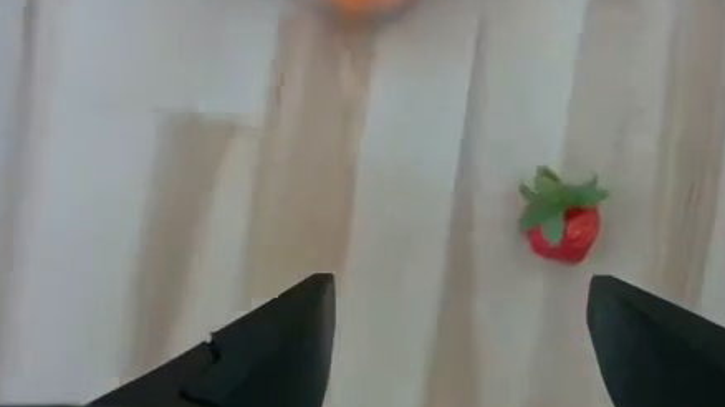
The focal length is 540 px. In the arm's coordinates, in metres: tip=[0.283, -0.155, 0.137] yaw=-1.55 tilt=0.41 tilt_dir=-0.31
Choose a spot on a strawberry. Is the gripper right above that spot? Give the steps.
Strawberry: at (560, 217)
Going straight down, the gripper lands at: (398, 257)
Error right in the picture: about 0.061 m
Error up in the picture: about 0.018 m
Picture right, in the arm's axes = (cos(yaw), sin(yaw)) = (cos(-1.55), sin(-1.55)) = (0.021, -1.000)
Picture up, in the arm's axes = (-sin(yaw), cos(yaw)) = (1.000, 0.021)
Move = error right * picture right + error up * picture up = 0.061 * (0.021, -1.000) + 0.018 * (1.000, 0.021) = (0.019, -0.061) m
New position = tip + move = (0.283, -0.155) + (0.019, -0.061) = (0.302, -0.216) m
Distance to move = sqrt(0.019^2 + (-0.061)^2) = 0.064 m
Lined up (within 0.02 m)? 0.064 >= 0.02, so no
